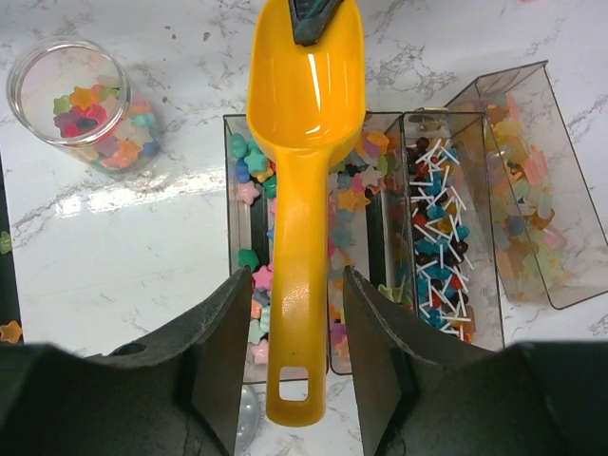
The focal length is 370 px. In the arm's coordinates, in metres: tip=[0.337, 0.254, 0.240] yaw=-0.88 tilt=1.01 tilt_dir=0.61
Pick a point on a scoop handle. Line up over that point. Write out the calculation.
Scoop handle: pixel (302, 285)
Going straight down, the gripper lands at: (297, 280)
Gap right in the picture ≈ 0.002 m
Gap up in the picture ≈ -0.003 m
Picture right, in the arm's axes = (cos(yaw), sin(yaw)) = (cos(-0.88), sin(-0.88)) = (0.637, -0.771)
Picture up, in the arm's axes = (-sin(yaw), cos(yaw)) = (0.771, 0.637)
Move = gap right * picture right + gap up * picture up = 0.002 * (0.637, -0.771) + (-0.003) * (0.771, 0.637) = (-0.001, -0.003) m
Target = tip + move = (0.337, 0.254) + (-0.001, -0.003) = (0.336, 0.251) m
Distance to move = sqrt((-0.001)^2 + (-0.003)^2) = 0.003 m
Already lined up (within 0.02 m)? 0.003 < 0.02, so yes
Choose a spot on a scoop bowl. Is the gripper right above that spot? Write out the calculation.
Scoop bowl: pixel (304, 95)
Going straight down, the gripper lands at: (297, 280)
Gap right in the picture ≈ 0.009 m
Gap up in the picture ≈ 0.102 m
Picture right, in the arm's axes = (cos(yaw), sin(yaw)) = (cos(-0.88), sin(-0.88)) = (0.637, -0.771)
Picture up, in the arm's axes = (-sin(yaw), cos(yaw)) = (0.771, 0.637)
Move = gap right * picture right + gap up * picture up = 0.009 * (0.637, -0.771) + 0.102 * (0.771, 0.637) = (0.084, 0.058) m
Target = tip + move = (0.337, 0.254) + (0.084, 0.058) = (0.421, 0.312) m
Distance to move = sqrt(0.084^2 + 0.058^2) = 0.102 m
Lined up (within 0.02 m)? 0.102 >= 0.02, so no
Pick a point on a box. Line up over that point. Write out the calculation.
Box: pixel (249, 195)
Going straight down, the gripper lands at: (297, 280)
Gap right in the picture ≈ -0.024 m
Gap up in the picture ≈ 0.083 m
Picture right, in the arm's axes = (cos(yaw), sin(yaw)) = (cos(-0.88), sin(-0.88)) = (0.637, -0.771)
Picture up, in the arm's axes = (-sin(yaw), cos(yaw)) = (0.771, 0.637)
Move = gap right * picture right + gap up * picture up = -0.024 * (0.637, -0.771) + 0.083 * (0.771, 0.637) = (0.049, 0.071) m
Target = tip + move = (0.337, 0.254) + (0.049, 0.071) = (0.386, 0.325) m
Distance to move = sqrt(0.049^2 + 0.071^2) = 0.086 m
Already lined up (within 0.02 m)? 0.086 >= 0.02, so no
